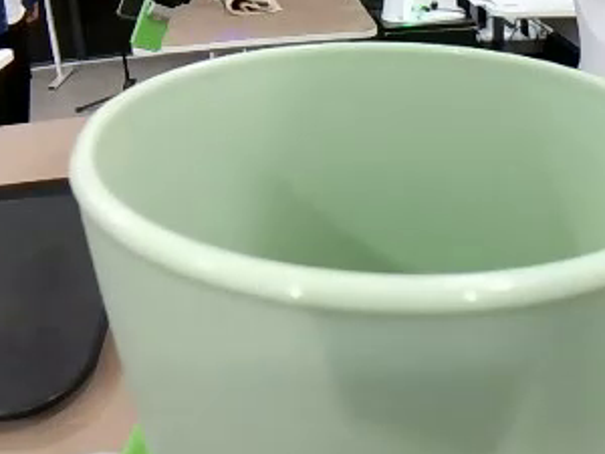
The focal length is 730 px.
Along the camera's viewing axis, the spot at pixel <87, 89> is 4415 mm out.
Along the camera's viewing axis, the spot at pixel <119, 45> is 4726 mm out.
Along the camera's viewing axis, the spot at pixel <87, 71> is 4813 mm out.
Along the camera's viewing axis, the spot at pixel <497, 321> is 62 mm out.
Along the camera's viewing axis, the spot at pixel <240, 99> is 124 mm out.
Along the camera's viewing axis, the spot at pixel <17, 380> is 444 mm out.
